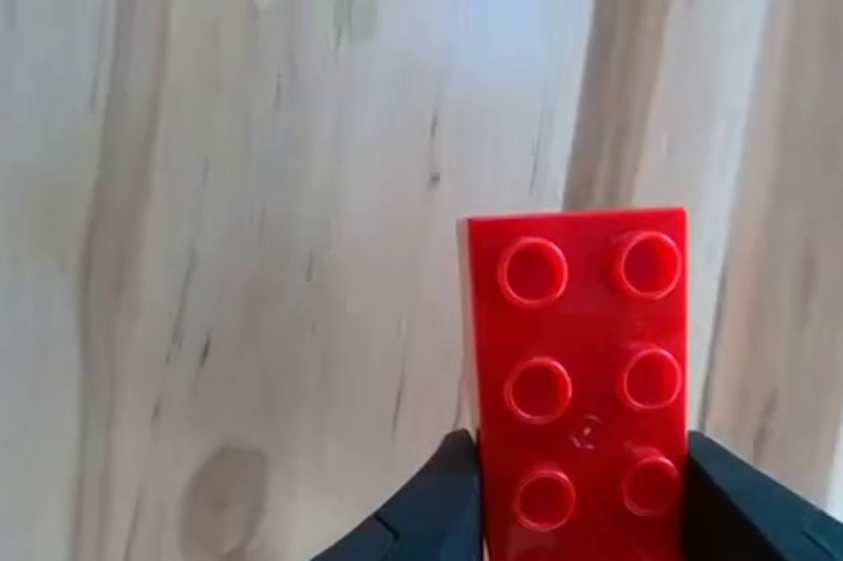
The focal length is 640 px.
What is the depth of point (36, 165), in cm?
12.6
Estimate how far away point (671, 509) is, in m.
0.09
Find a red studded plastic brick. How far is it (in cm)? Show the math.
Location: (574, 272)
Opposite edges: (480, 426), (685, 415)
Size in pixels = sqrt((685 - 480)^2 + (426 - 415)^2) = 205 px
Actual size ≈ 2.9 cm
Depth = focal length * actual size / size in pixels = 640 * 2.9 / 205 = 9.1 cm
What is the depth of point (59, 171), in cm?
12.7
